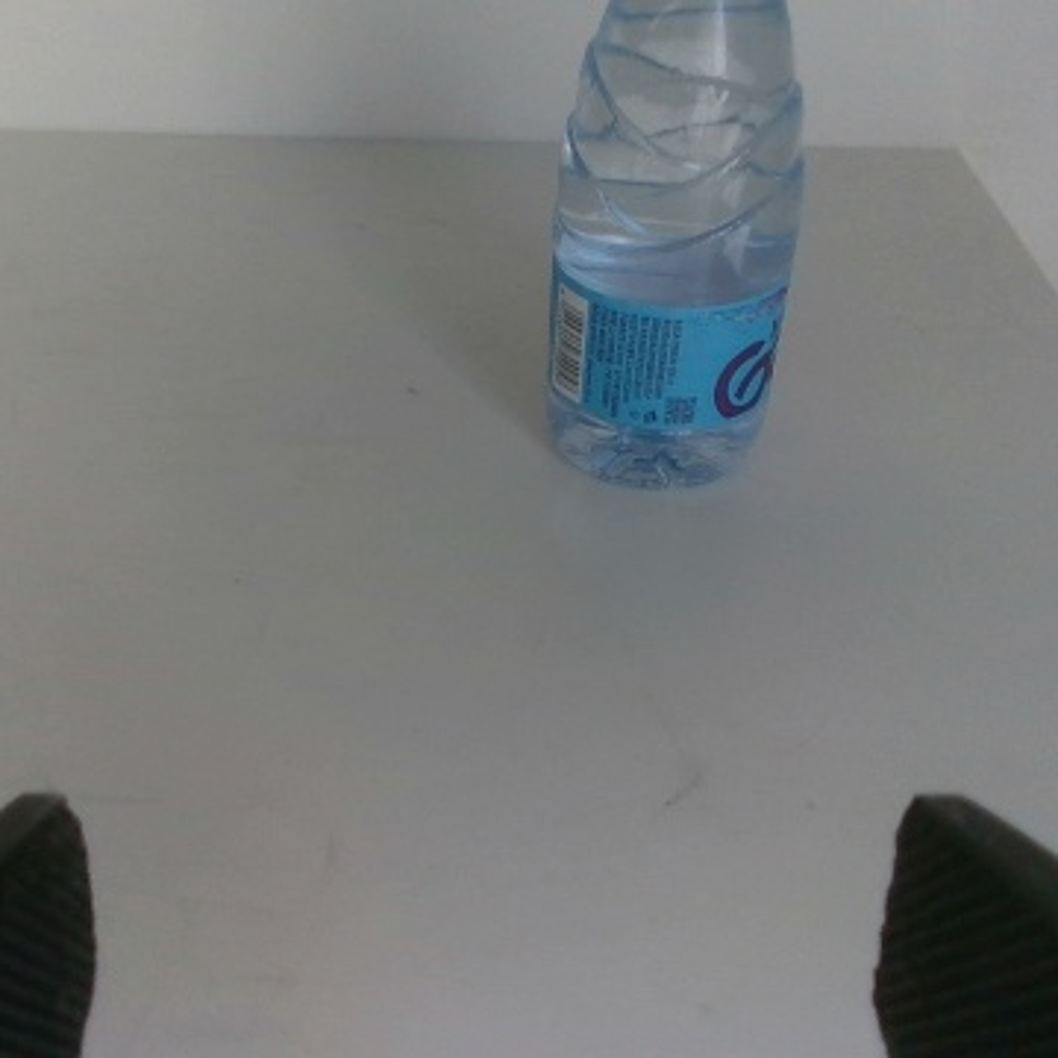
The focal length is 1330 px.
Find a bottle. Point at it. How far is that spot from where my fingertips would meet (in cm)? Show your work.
Where the fingertips would meet: pixel (496, 882), depth ~ 11.9 cm
Bottle: pixel (680, 151), depth ~ 32.9 cm
Forward = object depth - fingertip depth = 32.9 - 11.9 = 21.0 cm
Right of the fingertips ~ 5.7 cm
Down from the fingertips ~ -12.5 cm
Straight-line distance = sqrt(forward**2 + right**2 + down**2) = sqrt(21.0**2 + 5.7**2 + (-12.5)**2) = 25.1 cm
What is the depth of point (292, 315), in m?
0.484
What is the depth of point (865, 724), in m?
0.318
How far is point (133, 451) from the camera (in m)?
0.412
